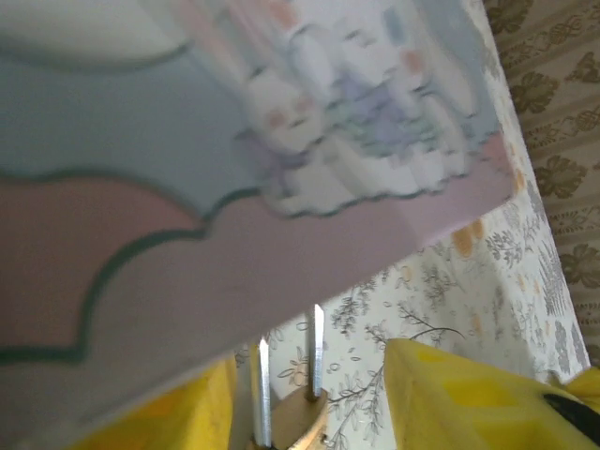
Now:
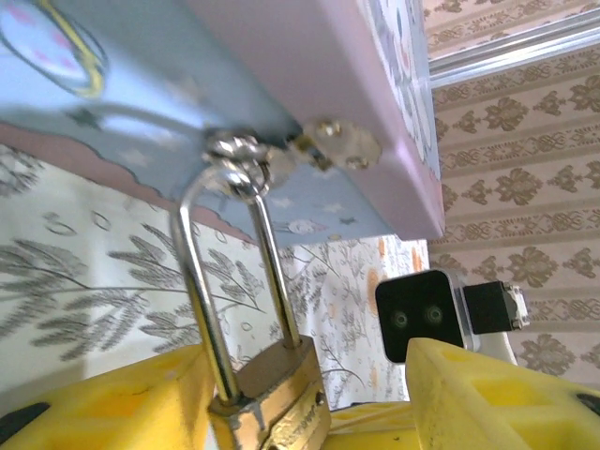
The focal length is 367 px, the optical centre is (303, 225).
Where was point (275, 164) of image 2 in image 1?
moved
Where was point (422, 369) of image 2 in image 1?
on the gripper
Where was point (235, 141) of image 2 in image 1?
moved
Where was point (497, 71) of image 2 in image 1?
out of view
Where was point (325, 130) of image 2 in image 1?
moved
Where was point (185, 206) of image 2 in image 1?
moved
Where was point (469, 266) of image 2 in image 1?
[588, 163]
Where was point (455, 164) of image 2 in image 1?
[549, 43]
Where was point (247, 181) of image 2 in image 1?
moved
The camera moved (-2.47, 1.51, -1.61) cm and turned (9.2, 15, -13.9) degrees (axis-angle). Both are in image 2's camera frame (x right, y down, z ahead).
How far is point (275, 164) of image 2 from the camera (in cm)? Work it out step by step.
In image 1: it moved, so can't triangulate
Estimated depth ≈ 8.0 cm
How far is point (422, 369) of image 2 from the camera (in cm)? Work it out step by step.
In image 1: it moves with the camera, so can't triangulate
Estimated depth ≈ 7.8 cm
